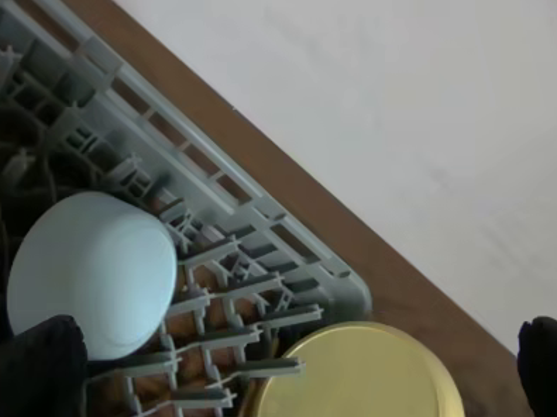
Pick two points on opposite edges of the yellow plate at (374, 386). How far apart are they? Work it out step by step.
Actual size ~ 15.0 cm
Edges: (278, 378), (450, 378)
Apparent size = 450 - 278 = 172 px
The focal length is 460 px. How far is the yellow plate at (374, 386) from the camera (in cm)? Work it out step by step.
Distance = focal length * actual size / apparent size = 460 * 15.0 / 172 = 40.1 cm
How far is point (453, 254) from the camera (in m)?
0.677
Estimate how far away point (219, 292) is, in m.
0.456
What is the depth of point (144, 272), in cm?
32.1
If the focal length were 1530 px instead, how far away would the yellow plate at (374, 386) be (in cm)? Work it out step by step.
Distance = focal length * actual size / apparent size = 1530 * 15.0 / 172 = 133.4 cm
